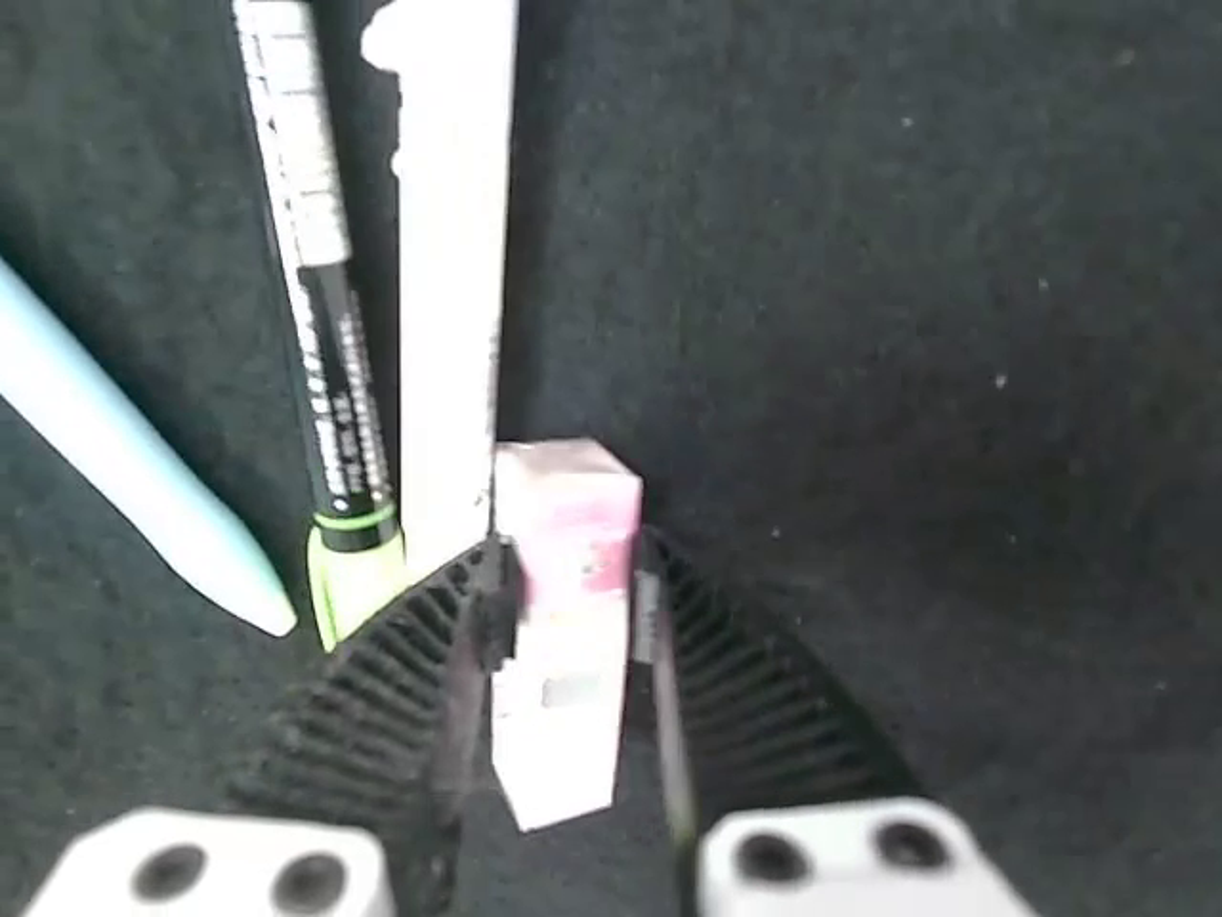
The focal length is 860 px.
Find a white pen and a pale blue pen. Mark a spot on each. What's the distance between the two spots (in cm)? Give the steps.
White pen: pixel (455, 251), depth ≈ 10.4 cm
Pale blue pen: pixel (115, 461), depth ≈ 11.7 cm
Offset across the image ≈ 5.4 cm
Depth offset = 11.7 − 10.4 = 1.3 cm
Total distance = √(offset across the image² + depth offset²) = √(5.4² + 1.3²) = 5.6 cm
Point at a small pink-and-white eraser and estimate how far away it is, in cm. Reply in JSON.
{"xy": [568, 512], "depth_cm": 11.5}
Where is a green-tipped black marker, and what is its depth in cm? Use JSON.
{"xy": [329, 365], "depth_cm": 11.2}
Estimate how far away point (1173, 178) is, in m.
0.101
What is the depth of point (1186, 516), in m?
0.121
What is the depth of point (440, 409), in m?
0.115
